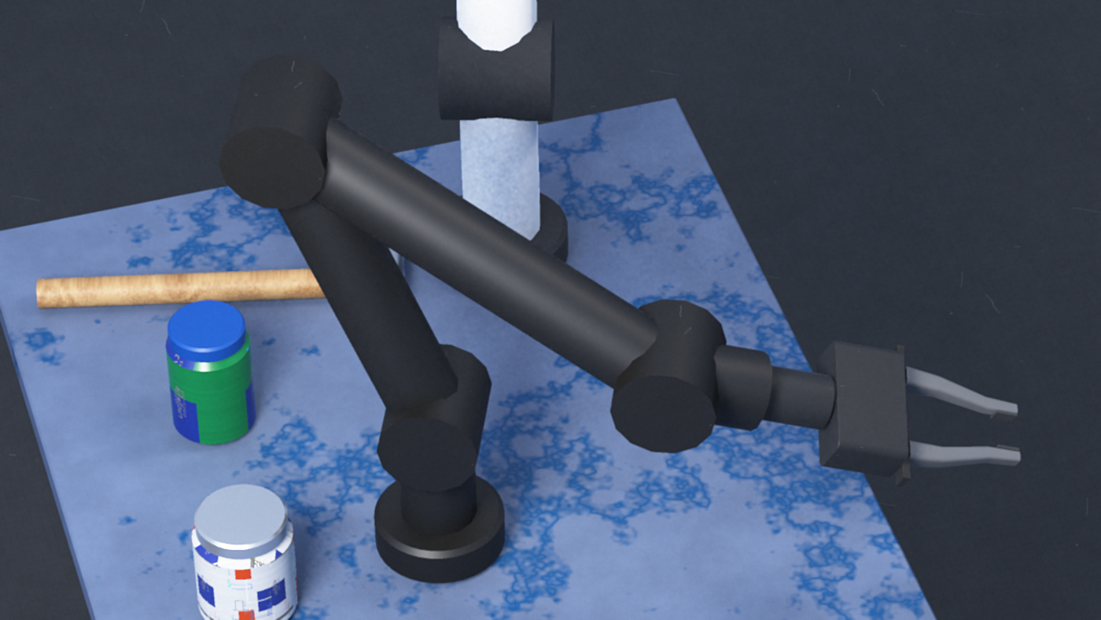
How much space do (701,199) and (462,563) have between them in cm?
50.1

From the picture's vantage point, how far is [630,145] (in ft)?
12.940

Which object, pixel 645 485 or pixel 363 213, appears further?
pixel 645 485

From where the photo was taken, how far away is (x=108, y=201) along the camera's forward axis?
4.992 m

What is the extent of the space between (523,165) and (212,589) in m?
0.485

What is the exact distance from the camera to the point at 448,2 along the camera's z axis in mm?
5249

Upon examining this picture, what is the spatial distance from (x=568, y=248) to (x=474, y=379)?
36.4 centimetres

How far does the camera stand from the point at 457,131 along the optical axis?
5.073 meters

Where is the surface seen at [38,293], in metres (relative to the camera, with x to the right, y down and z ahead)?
(-0.424, -0.014, 3.778)

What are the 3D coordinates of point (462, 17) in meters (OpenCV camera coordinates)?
(-0.071, -0.235, 3.674)

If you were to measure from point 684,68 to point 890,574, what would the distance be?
1.680 m

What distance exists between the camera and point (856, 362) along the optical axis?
3391 millimetres

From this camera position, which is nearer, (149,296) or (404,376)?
(404,376)

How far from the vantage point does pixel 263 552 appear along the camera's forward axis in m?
3.451

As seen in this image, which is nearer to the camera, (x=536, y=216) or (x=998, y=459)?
(x=998, y=459)

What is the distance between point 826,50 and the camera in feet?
16.963

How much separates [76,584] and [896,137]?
1098mm

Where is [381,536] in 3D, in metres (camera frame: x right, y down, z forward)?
(-0.132, 0.176, 3.544)

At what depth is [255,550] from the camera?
11.304 feet

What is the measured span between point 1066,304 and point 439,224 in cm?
165.8

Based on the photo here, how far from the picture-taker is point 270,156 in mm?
3283
